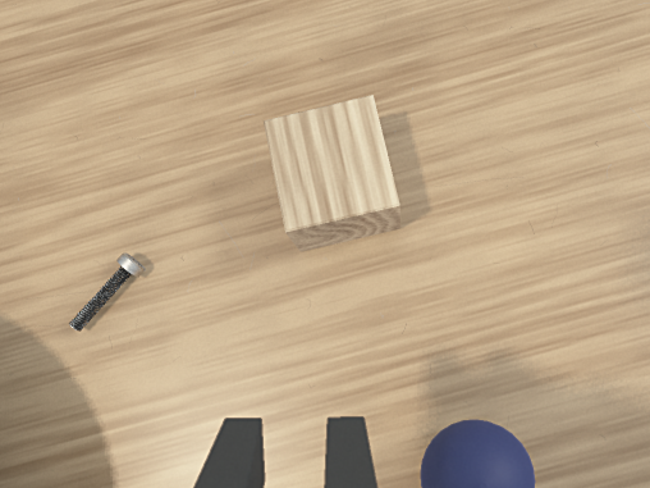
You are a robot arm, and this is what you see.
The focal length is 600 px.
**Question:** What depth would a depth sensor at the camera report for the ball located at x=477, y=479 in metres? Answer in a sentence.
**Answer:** The photo places the ball located at x=477, y=479 at a depth of 0.188 m.

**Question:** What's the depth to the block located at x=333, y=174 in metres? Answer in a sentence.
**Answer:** The block located at x=333, y=174 appears at a camera distance of 0.225 m.

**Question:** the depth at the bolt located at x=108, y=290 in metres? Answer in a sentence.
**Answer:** The distance between the lens and the bolt located at x=108, y=290 is 0.254 m.

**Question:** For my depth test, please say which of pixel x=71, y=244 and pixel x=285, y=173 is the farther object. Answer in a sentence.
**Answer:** Looking at pixel x=71, y=244 and pixel x=285, y=173, the one further back is pixel x=71, y=244.

